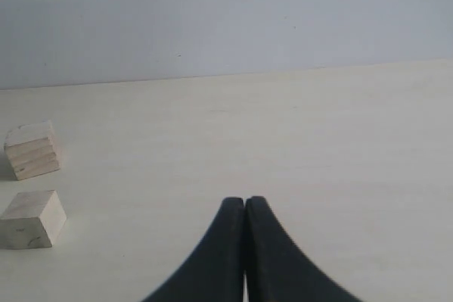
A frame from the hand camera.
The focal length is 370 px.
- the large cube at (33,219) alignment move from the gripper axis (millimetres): 190 to the left, then 133 down
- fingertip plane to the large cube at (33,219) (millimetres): 195
